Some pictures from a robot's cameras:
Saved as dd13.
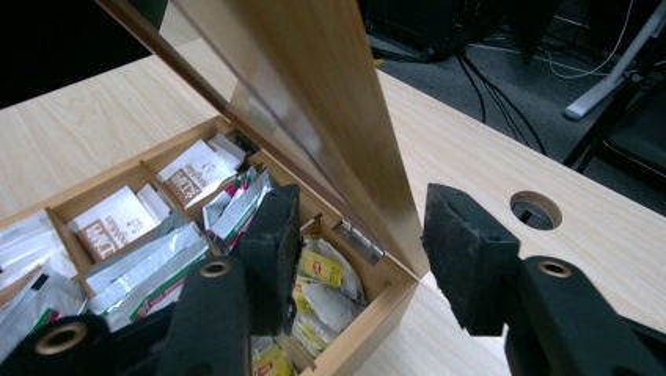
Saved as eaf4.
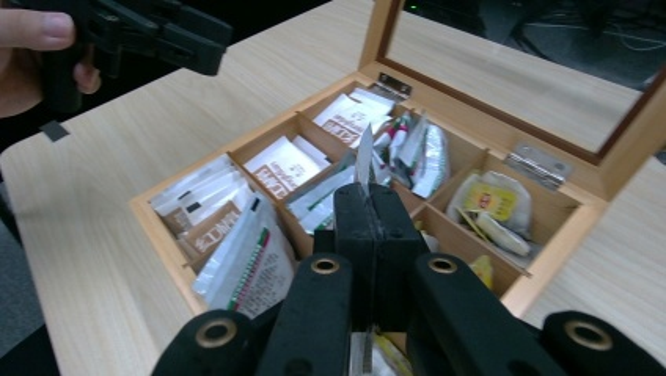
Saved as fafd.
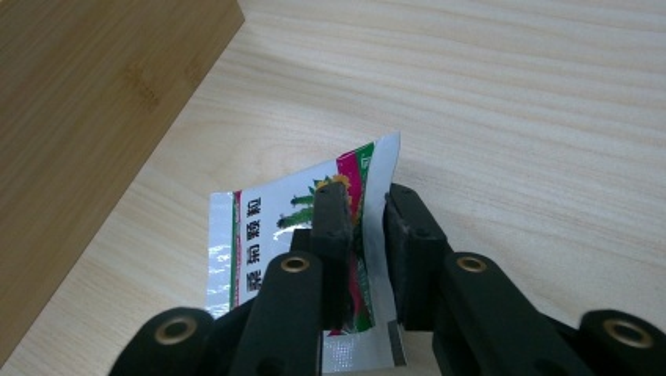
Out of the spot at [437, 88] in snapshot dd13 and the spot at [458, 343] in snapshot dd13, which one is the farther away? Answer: the spot at [437, 88] in snapshot dd13
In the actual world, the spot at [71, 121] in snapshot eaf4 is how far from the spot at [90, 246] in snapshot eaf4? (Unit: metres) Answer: around 0.228 metres
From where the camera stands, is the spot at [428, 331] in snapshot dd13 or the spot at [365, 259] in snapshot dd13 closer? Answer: the spot at [365, 259] in snapshot dd13
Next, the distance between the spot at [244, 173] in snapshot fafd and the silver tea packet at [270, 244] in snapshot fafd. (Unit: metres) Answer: around 0.053 metres
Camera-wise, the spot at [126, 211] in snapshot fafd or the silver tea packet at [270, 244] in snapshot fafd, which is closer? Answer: the silver tea packet at [270, 244] in snapshot fafd
